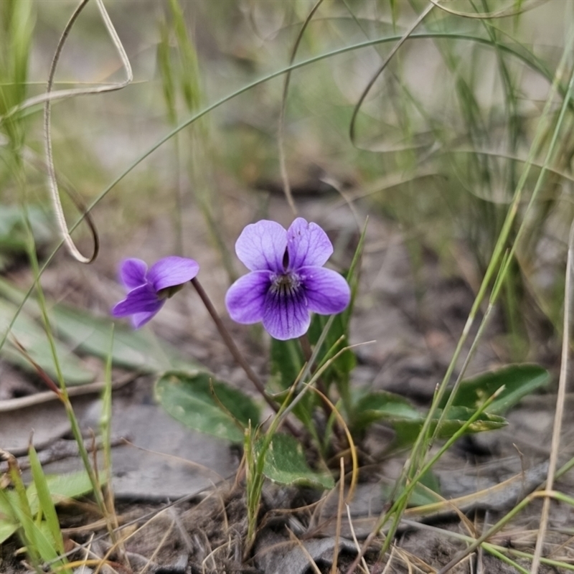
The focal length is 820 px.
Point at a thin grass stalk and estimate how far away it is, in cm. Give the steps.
Location: (58, 370)
Edges: (24, 204), (104, 514)
Size in pixels = sqrt((104 - 24)**2 + (514 - 204)**2) = 320 px
Actual size ~ 5.1 cm
Depth = focal length * actual size / size in pixels = 820 * 5.1 / 320 = 13.1 cm
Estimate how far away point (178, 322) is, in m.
0.207
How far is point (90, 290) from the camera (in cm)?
20.7
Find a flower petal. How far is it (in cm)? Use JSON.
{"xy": [286, 315], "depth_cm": 13.2}
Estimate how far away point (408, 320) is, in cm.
21.0
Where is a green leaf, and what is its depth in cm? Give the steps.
Location: (123, 342)
Edges: (51, 313), (201, 368)
Size in pixels = sqrt((201 - 51)**2 + (368 - 313)**2) = 160 px
Actual size ~ 3.7 cm
Depth = focal length * actual size / size in pixels = 820 * 3.7 / 160 = 19.0 cm
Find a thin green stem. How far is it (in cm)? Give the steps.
Location: (237, 351)
Edges: (192, 280), (294, 435)
Size in pixels = sqrt((294 - 192)**2 + (435 - 280)**2) = 186 px
Actual size ~ 3.3 cm
Depth = focal length * actual size / size in pixels = 820 * 3.3 / 186 = 14.5 cm
